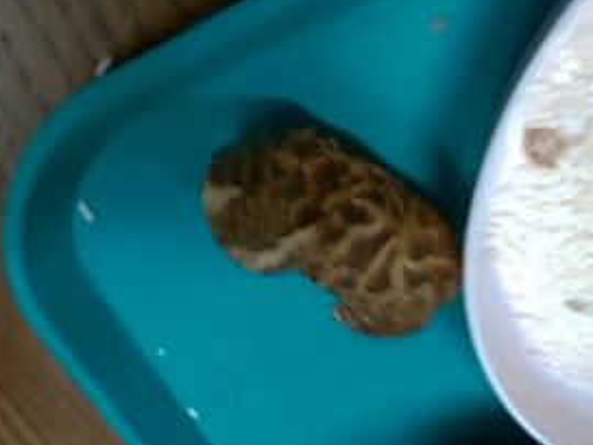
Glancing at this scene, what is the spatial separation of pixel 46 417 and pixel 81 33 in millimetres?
116

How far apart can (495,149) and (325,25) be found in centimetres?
4.5

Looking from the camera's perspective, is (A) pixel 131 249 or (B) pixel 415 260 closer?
(B) pixel 415 260

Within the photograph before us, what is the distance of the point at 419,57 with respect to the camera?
0.17 metres

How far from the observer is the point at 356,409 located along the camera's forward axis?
21.4cm

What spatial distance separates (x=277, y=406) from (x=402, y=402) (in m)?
0.04

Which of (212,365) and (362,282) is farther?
(212,365)

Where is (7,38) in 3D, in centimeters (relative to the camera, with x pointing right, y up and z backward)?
(-6.5, 4.1, -15.4)

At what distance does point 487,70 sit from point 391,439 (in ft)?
0.38

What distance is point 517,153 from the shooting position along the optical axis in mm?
174

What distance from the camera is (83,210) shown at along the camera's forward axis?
0.559 ft

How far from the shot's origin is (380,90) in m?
0.17

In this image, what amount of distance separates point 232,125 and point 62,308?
2.44 inches

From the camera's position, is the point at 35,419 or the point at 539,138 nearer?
the point at 539,138

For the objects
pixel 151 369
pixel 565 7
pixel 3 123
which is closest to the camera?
pixel 565 7

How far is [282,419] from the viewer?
0.21 metres

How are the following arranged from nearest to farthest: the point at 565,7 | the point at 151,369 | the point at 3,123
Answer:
the point at 565,7, the point at 3,123, the point at 151,369

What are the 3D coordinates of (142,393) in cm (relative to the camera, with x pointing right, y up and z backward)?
(-4.3, -4.8, -19.2)

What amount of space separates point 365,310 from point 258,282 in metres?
0.04

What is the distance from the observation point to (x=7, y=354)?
193mm

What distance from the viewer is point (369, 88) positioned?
16.8cm

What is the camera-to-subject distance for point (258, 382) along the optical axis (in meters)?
0.20

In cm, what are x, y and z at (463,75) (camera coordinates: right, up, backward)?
(3.7, 3.4, -16.9)
